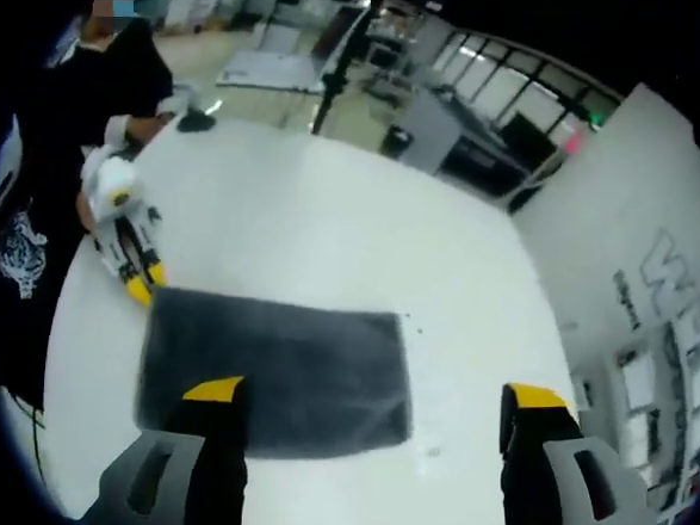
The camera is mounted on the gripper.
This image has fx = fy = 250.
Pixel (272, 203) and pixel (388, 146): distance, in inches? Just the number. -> 86.2
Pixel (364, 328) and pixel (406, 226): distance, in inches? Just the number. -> 11.0
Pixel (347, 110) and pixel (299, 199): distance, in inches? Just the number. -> 115.5
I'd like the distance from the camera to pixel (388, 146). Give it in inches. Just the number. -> 90.2
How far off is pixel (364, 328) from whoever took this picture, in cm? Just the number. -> 34.2
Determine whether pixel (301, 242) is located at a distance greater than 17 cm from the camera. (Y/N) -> Y
